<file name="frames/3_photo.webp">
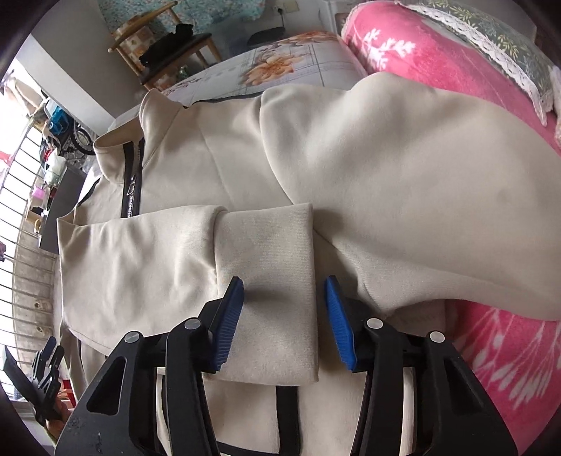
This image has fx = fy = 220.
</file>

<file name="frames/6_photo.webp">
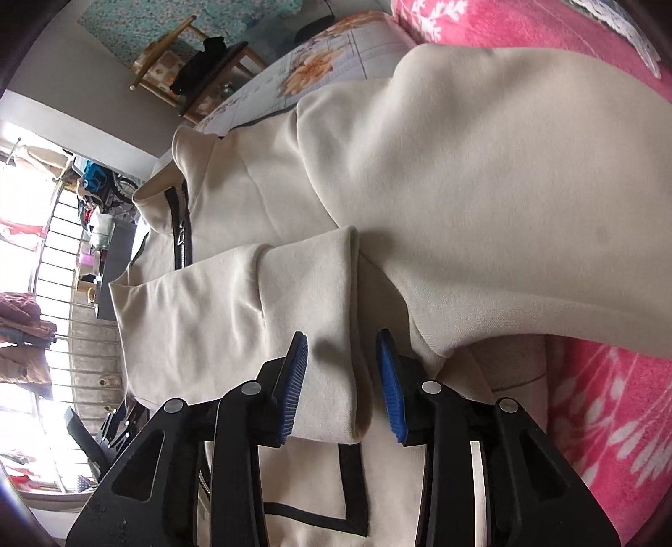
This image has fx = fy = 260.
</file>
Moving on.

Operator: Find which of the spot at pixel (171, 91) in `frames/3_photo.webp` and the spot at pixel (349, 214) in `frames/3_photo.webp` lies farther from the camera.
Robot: spot at pixel (171, 91) in `frames/3_photo.webp`
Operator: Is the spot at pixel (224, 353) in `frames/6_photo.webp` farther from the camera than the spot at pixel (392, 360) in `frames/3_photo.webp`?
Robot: Yes.
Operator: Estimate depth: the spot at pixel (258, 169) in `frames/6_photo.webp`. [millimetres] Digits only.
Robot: 229
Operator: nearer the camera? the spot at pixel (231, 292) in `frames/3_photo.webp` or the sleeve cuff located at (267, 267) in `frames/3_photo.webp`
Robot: spot at pixel (231, 292) in `frames/3_photo.webp`
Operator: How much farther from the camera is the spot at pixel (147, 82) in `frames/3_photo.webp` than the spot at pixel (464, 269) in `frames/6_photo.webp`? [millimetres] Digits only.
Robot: 544
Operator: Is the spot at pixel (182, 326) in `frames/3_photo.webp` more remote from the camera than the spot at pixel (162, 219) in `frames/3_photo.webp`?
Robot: No.
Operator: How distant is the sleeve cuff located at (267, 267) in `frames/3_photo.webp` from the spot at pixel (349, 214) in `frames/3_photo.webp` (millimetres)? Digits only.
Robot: 62
